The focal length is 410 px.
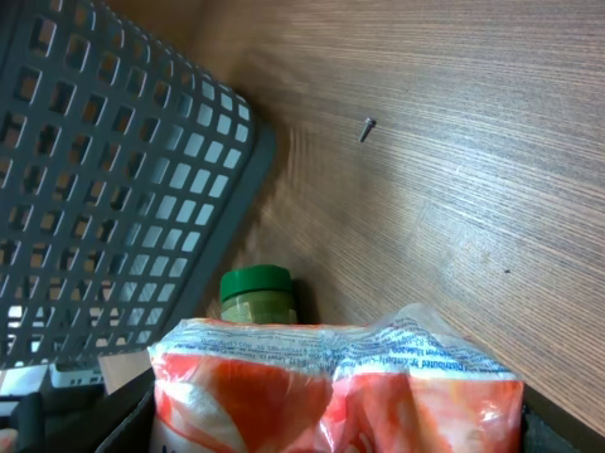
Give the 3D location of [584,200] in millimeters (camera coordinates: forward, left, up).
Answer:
(224, -163, 15)

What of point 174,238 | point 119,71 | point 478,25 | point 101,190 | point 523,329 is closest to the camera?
point 523,329

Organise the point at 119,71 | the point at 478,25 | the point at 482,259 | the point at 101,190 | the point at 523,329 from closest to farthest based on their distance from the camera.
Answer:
the point at 523,329 < the point at 482,259 < the point at 478,25 < the point at 119,71 < the point at 101,190

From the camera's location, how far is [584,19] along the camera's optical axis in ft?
0.80

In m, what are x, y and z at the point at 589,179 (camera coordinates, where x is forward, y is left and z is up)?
(0.225, -0.167, 0.027)

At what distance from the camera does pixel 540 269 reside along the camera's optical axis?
235 millimetres

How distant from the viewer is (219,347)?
7.5 centimetres

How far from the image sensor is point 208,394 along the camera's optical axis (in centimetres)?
6.9

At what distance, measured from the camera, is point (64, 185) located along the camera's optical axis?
1.152ft

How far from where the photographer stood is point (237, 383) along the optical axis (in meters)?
0.07

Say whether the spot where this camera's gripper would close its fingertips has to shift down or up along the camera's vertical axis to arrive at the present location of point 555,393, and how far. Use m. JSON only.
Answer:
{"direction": "down", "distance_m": 0.058}

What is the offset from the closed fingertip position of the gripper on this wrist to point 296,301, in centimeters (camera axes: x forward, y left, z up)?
(29.3, 1.1, -3.6)

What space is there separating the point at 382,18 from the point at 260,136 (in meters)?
0.17

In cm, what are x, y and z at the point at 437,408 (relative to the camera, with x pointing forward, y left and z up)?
(6.5, -2.2, -3.0)

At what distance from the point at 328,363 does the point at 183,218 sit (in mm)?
386

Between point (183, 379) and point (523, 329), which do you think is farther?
point (523, 329)

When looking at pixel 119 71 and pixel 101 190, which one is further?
pixel 101 190

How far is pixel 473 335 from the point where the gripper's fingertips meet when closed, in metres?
0.20

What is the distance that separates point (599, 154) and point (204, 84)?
0.33 m

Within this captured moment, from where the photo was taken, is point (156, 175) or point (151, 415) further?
point (156, 175)

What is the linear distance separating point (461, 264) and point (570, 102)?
4.81 inches

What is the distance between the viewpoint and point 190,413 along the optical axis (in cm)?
6.9

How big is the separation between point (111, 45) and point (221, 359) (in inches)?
12.87

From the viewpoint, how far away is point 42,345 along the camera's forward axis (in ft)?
1.40

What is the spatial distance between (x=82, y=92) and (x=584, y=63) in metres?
0.35

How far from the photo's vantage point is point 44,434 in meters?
2.20

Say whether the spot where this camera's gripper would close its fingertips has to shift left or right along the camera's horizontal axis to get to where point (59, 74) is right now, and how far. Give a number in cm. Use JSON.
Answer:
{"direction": "left", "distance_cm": 18.2}
